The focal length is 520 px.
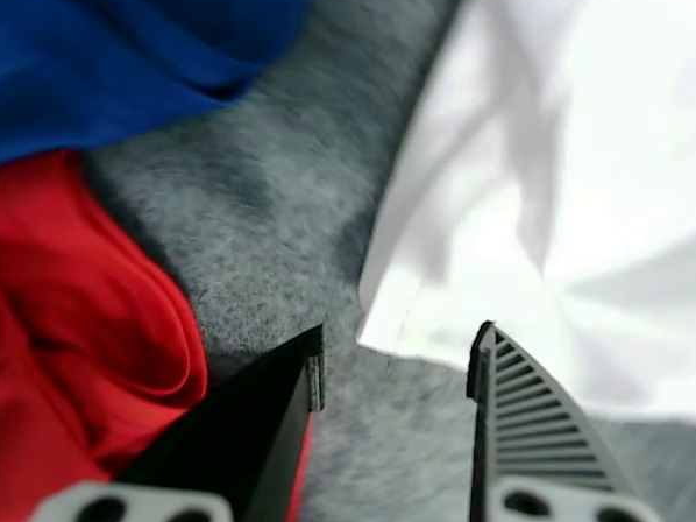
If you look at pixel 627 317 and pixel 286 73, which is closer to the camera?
pixel 286 73

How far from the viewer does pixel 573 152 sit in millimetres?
124

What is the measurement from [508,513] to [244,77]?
96 millimetres

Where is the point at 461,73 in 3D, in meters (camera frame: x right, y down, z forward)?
(0.026, -0.042, 0.119)

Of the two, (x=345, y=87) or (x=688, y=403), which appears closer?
(x=345, y=87)

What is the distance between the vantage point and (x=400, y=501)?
0.188 meters

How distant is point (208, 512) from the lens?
71 millimetres

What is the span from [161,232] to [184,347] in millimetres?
32

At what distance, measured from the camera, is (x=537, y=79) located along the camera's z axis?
4.67 inches

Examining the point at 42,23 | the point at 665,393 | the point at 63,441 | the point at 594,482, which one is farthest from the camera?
the point at 665,393

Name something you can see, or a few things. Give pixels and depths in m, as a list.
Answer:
- crumpled red shirt (71, 367): 0.140 m
- blue shirt (116, 42): 0.108 m

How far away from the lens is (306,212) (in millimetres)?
135

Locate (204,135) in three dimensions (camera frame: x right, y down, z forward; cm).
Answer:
(-3.5, -3.0, 12.7)

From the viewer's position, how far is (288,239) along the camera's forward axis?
139mm

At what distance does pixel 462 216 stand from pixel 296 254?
0.147 feet

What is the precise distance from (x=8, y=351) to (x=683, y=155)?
173 millimetres

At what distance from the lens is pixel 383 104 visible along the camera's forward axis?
12.2 centimetres

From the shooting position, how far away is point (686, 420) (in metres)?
0.167
